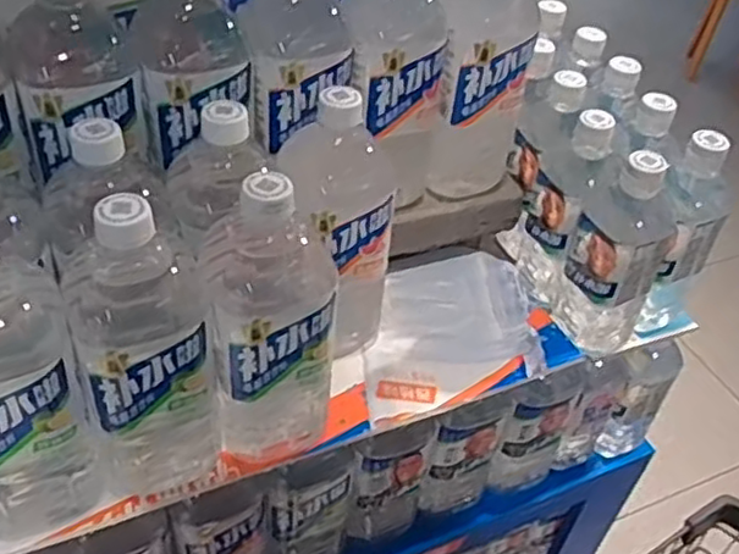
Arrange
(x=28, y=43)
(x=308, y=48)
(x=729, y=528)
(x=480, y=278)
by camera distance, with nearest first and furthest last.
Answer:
(x=28, y=43) → (x=308, y=48) → (x=480, y=278) → (x=729, y=528)

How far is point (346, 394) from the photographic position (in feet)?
2.020

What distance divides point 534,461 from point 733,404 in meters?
1.491

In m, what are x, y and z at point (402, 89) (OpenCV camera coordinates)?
(0.026, -0.148, 0.599)

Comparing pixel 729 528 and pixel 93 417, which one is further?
pixel 729 528

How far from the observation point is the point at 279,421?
56.5cm

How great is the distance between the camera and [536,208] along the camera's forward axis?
0.698 meters

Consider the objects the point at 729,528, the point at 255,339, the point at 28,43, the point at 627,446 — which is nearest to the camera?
the point at 255,339

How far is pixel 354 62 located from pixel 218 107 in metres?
0.138

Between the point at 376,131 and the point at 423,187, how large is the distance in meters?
0.102

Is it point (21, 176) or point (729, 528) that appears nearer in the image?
point (21, 176)

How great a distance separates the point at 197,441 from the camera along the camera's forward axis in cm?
54.2

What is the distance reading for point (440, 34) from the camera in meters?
0.600

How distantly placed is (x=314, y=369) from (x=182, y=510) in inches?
7.67

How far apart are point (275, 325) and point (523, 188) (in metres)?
0.368

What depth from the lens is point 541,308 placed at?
0.727m

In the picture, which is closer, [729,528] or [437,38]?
[437,38]

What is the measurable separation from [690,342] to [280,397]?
1.844 m

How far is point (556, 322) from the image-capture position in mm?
700

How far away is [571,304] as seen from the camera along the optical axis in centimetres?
69.7

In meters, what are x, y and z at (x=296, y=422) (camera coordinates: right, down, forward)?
(-0.055, 0.110, 0.571)

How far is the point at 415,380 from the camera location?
0.628 m

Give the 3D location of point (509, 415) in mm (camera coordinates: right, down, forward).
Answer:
(133, 131, 718)
